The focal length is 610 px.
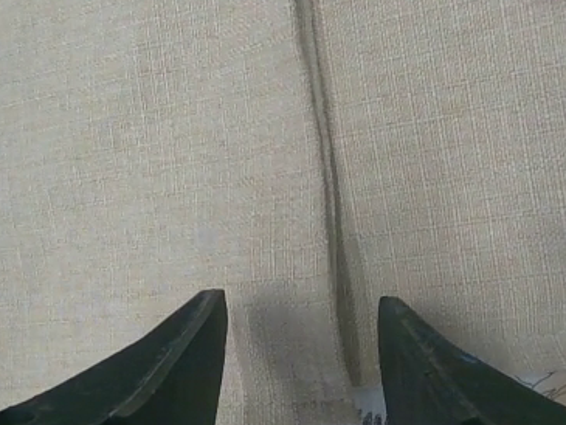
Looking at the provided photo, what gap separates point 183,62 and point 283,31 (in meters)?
0.03

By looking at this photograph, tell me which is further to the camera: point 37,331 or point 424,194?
point 37,331

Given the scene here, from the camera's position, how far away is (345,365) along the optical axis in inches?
6.36

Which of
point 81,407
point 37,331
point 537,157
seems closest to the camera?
point 81,407

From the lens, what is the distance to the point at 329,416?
0.16 metres

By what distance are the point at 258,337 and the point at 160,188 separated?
0.170 ft

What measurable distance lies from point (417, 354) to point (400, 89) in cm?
7.8

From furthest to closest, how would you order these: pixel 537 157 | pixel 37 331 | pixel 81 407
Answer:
pixel 37 331 > pixel 537 157 > pixel 81 407

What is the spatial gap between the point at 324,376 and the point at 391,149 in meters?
0.06

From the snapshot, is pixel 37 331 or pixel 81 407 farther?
pixel 37 331

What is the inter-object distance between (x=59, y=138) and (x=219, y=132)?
5.4 centimetres

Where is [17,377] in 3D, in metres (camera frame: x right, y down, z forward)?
(-0.088, 0.055, 0.203)

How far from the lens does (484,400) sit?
8.0 centimetres

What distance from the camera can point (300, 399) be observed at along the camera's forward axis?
0.536 ft

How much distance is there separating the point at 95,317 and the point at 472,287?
11.3 centimetres

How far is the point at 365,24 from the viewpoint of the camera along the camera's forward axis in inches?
6.15

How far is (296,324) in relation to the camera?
162 millimetres

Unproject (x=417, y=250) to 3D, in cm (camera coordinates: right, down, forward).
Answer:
(3.4, 1.0, 15.4)

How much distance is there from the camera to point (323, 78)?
0.530 feet

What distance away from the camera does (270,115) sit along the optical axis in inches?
6.48

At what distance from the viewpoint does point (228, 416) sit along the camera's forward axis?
174 millimetres

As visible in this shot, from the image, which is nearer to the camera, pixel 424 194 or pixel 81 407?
pixel 81 407

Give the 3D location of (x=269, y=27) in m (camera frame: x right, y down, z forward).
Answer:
(-0.004, -0.049, 0.163)
